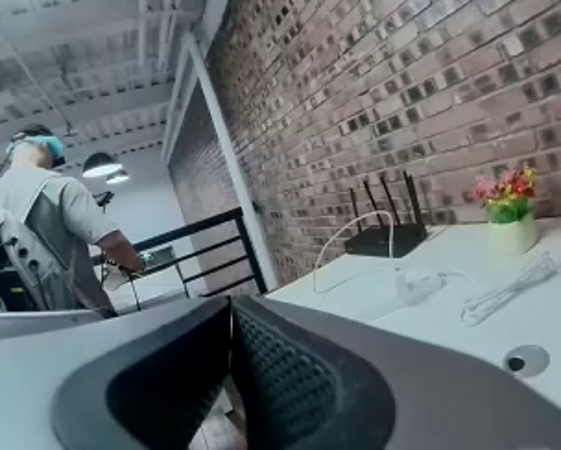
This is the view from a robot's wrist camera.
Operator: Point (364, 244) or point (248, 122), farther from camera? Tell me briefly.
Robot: Point (248, 122), by depth.
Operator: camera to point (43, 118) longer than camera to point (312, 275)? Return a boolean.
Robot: true
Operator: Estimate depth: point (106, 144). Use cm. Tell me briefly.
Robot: 369 centimetres from the camera.
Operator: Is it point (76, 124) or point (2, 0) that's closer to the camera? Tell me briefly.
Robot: Should be point (2, 0).
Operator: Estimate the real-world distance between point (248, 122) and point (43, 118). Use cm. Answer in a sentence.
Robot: My estimate is 294 centimetres.
